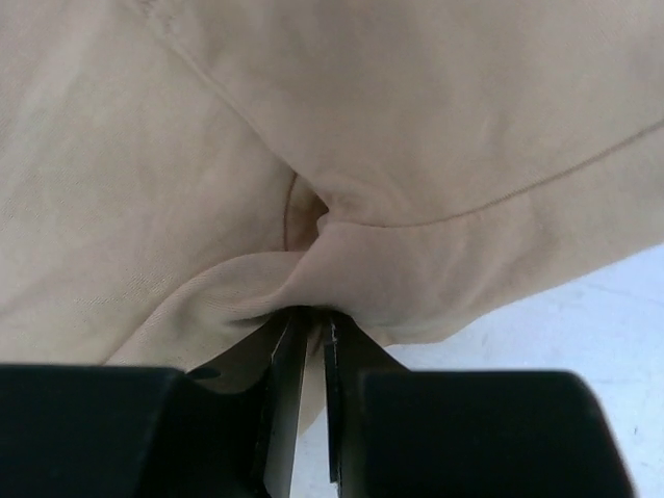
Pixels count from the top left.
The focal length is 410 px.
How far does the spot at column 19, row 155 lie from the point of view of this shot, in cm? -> 13.8 centimeters
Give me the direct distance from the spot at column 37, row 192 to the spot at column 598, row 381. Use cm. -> 16.9 centimeters
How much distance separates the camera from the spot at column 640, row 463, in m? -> 0.030 meters
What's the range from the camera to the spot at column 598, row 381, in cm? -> 3.4 centimeters
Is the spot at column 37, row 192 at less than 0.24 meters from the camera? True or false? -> True
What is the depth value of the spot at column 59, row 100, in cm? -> 12.7 centimeters
